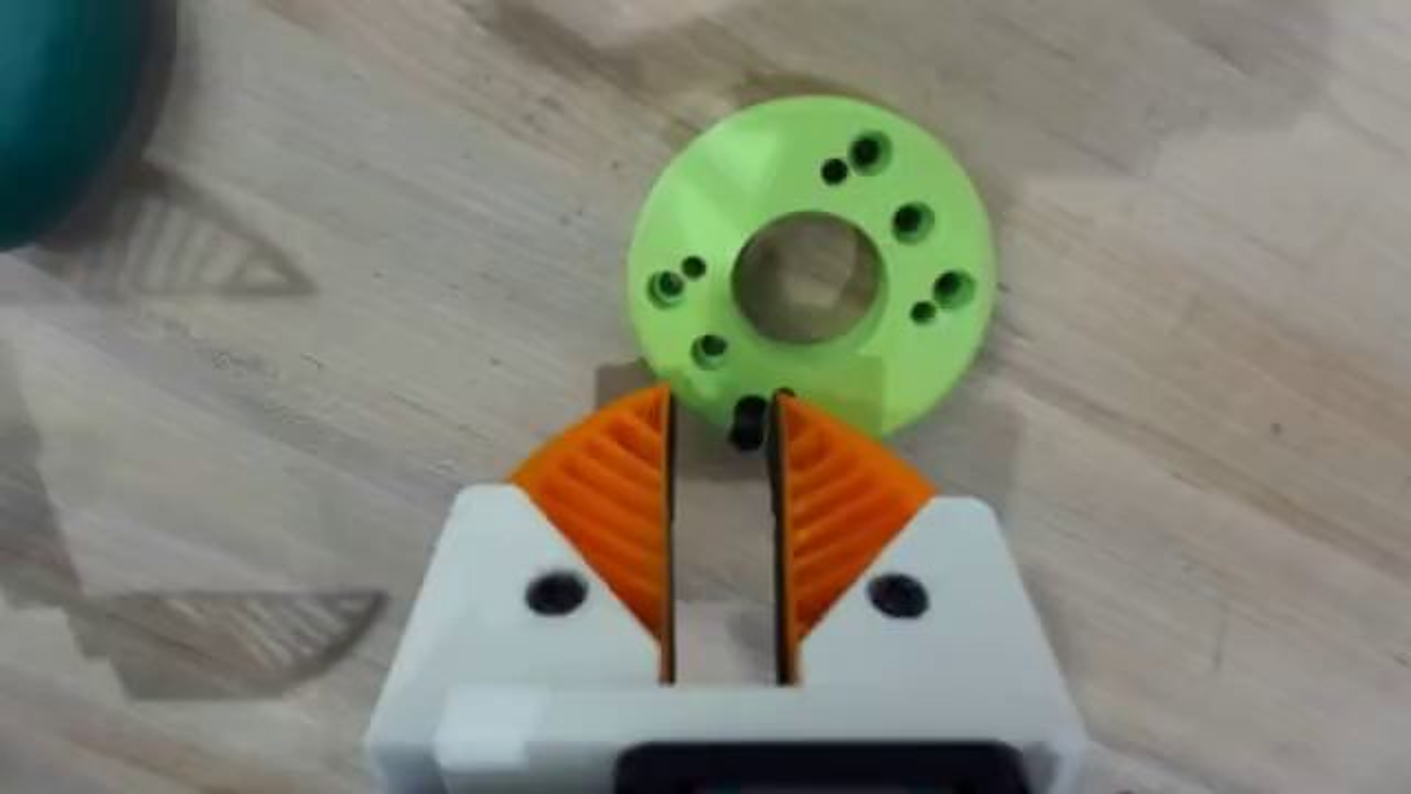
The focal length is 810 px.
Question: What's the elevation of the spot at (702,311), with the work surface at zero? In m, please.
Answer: 0.019

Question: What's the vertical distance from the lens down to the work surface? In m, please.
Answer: 0.216

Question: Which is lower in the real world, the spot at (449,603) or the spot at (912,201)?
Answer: spot at (912,201)

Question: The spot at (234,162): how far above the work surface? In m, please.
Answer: 0.000

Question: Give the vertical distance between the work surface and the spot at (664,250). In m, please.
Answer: 0.019

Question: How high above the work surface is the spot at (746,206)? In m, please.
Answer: 0.018

